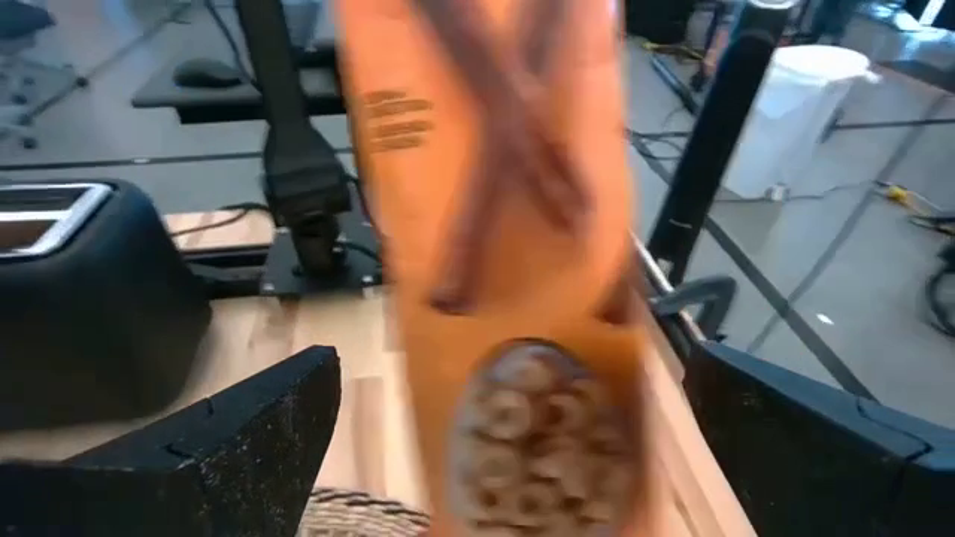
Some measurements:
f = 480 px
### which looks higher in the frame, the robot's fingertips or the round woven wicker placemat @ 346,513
the robot's fingertips

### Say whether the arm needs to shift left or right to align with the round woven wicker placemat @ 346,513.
left

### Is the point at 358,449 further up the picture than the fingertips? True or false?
false

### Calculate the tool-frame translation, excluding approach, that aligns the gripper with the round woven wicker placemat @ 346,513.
0.108 m to the left / 0.246 m down

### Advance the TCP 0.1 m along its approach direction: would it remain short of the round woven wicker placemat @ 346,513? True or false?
true

